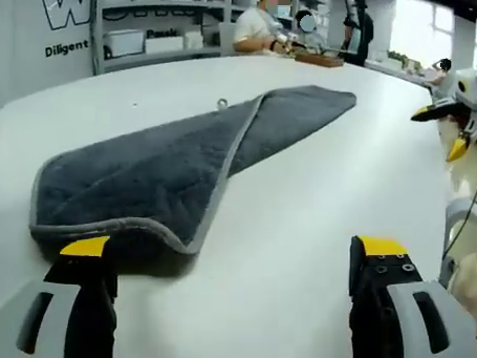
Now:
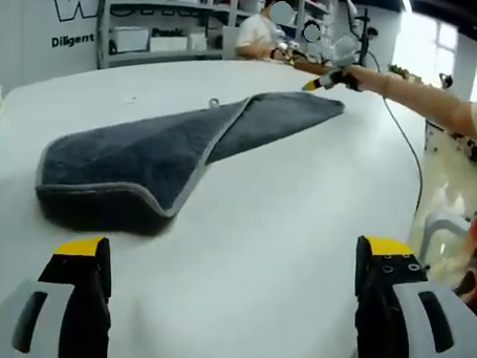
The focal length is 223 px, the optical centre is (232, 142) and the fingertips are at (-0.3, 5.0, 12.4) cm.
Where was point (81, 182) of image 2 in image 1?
[81, 219]
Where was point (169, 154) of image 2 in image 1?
[183, 171]
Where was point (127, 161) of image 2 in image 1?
[135, 184]
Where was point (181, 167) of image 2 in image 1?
[200, 186]
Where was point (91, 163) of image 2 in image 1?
[93, 189]
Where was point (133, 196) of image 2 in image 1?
[147, 234]
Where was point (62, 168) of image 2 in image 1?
[59, 197]
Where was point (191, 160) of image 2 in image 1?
[210, 176]
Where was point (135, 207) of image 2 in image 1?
[150, 244]
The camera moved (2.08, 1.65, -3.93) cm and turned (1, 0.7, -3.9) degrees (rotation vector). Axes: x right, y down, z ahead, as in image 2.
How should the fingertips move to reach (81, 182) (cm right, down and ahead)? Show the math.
In image 1: (81, 219)
Lens distortion: too large to triangulate
Depth ≈ 20.7 cm
Right of the camera ≈ -17.0 cm
Down from the camera ≈ 4.4 cm
Offset = (right, down, depth) - fingertips = (-17.0, 4.4, 20.7) - (-0.3, 5.0, 12.4) = (-16.7, -0.6, 8.3) cm
Between the fingers? no
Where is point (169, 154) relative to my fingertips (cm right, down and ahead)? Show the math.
In image 1: (183, 171)
Lens distortion: small
With the camera's turn undone = (183, 171) rotated by (-1, -0.7, 3.9) degrees = (178, 172)
Shift in y = 172 - 154 = 18 px
Pixels from centre = 172 - 142 = 30 px
Depth = (focal length * move down - pixels from centre * move ahead) / shift = (223 * 1.65 - 30 * (-3.93)) / 18 = (367.95 - (-117.9)) / 18 = 485.85 / 18 = 27.0 cm
Right of the camera ≈ -7.8 cm
Down from the camera ≈ 1.5 cm
Offset = (right, down, depth) - fingertips = (-7.8, 1.5, 27.0) - (-0.3, 5.0, 12.4) = (-7.5, -3.5, 14.6) cm
Between the fingers? no
